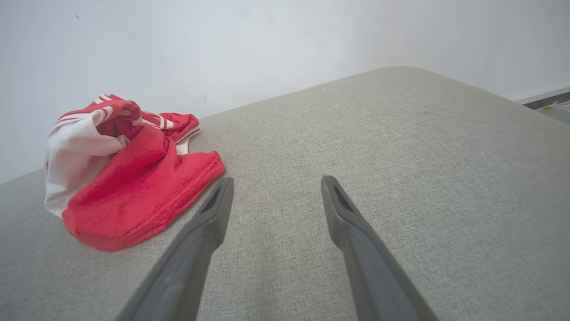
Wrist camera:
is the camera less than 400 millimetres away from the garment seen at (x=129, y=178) Yes.
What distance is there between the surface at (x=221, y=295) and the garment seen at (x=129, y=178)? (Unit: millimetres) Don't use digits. One hundred sixty-six millimetres.
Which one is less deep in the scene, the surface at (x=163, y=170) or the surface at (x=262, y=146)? The surface at (x=163, y=170).
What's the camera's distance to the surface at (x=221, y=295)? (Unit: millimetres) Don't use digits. One hundred fifty-five millimetres.
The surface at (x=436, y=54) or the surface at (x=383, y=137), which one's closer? The surface at (x=383, y=137).
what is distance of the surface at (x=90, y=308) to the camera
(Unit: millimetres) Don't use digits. One hundred sixty-six millimetres.
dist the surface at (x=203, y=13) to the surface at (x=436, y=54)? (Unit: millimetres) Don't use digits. Six hundred twenty-six millimetres.
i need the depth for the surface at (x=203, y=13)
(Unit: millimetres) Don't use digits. Four hundred ninety-one millimetres.
